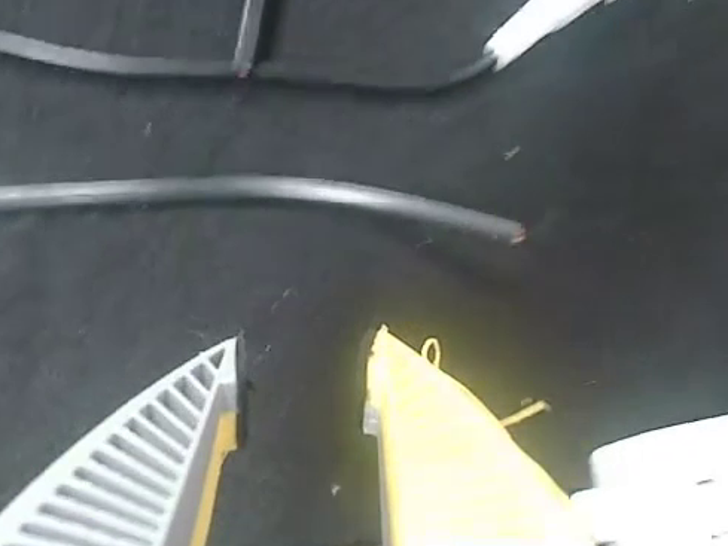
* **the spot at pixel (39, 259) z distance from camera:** 0.155 m
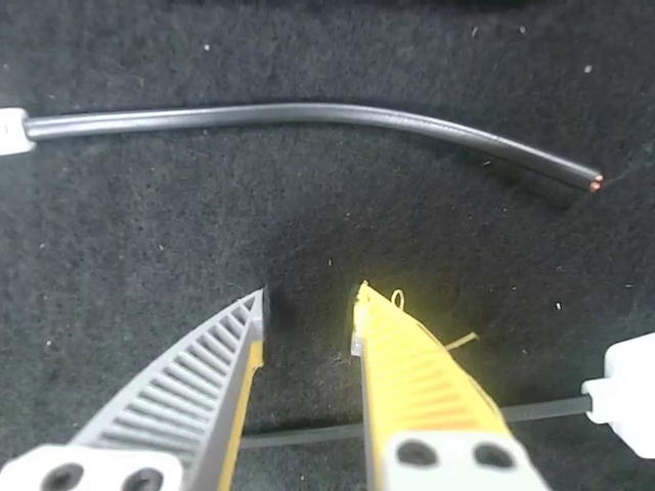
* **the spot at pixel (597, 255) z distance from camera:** 0.126 m
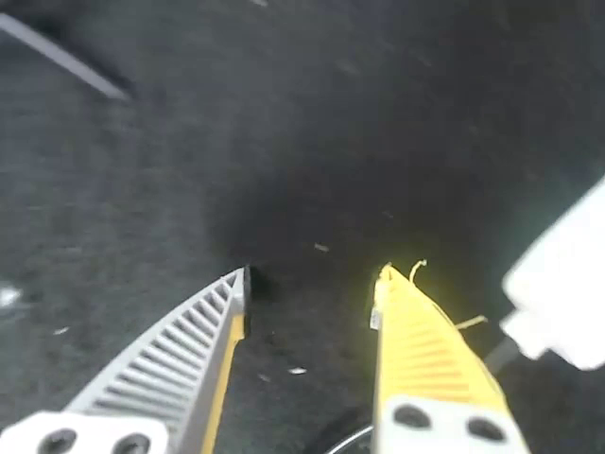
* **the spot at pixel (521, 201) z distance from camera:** 0.125 m
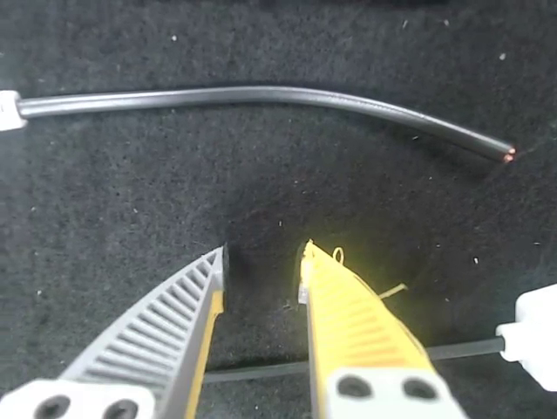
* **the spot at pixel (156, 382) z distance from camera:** 0.075 m
